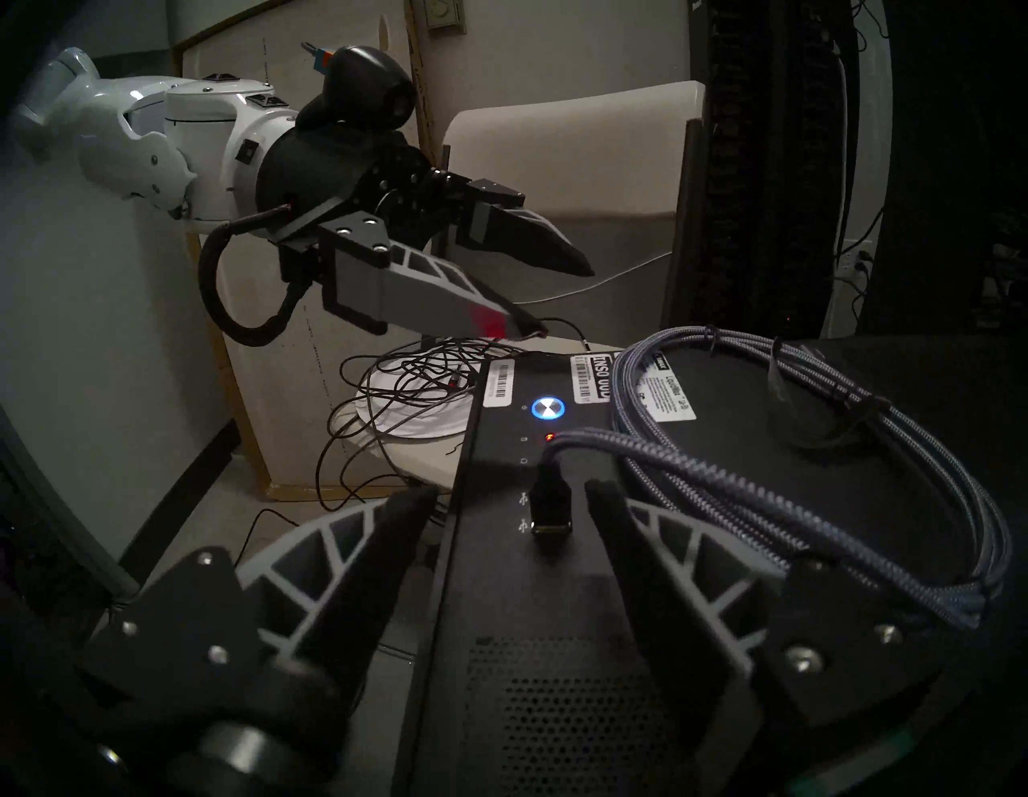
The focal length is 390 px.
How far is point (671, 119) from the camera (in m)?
0.530
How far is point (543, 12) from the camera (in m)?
0.715
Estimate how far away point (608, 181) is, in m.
0.624
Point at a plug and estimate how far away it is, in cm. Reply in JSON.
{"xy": [551, 509], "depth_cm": 15.2}
